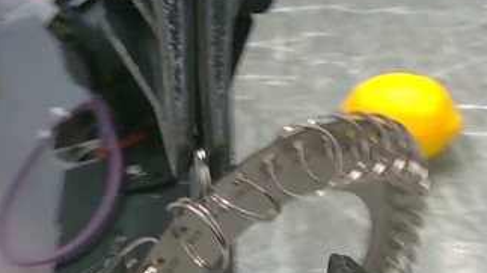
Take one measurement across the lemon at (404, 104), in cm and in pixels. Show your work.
Real size ≈ 8.1 cm
Edges: (362, 82), (458, 133)
Apparent size = √((458 − 362)² + (133 − 82)²) = 109 px
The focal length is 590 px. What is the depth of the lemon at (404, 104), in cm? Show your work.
Distance = focal length × real size / apparent size = 590 × 8.1 / 109 = 43.8 cm
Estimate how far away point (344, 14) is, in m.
0.61
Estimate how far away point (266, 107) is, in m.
0.55
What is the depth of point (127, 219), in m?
0.51
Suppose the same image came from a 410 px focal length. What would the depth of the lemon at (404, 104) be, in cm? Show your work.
Distance = focal length × real size / apparent size = 410 × 8.1 / 109 = 30.5 cm
